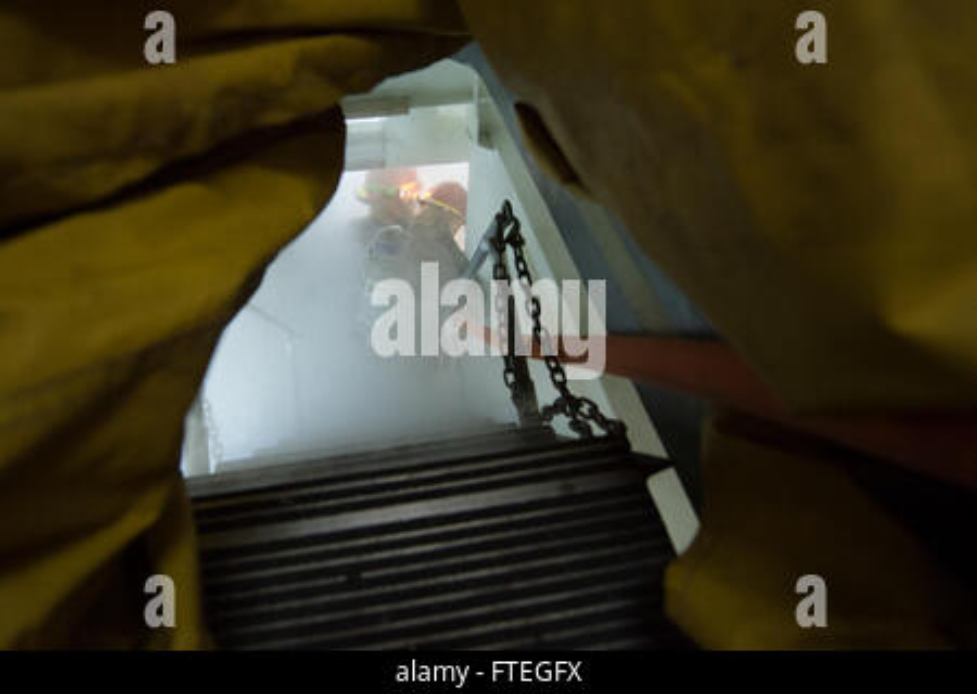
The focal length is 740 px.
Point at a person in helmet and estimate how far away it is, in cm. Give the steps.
Position in the image: (391, 196)
Edge pixels: (383, 226), (400, 168)
Apparent size = √((400 - 383)² + (226 - 168)²) = 60 px
Real size ≈ 29.3 cm
Distance = focal length × real size / apparent size = 740 × 29.3 / 60 = 361.4 cm
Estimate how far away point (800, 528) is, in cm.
114.3
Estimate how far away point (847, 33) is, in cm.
91.4
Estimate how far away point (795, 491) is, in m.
1.16
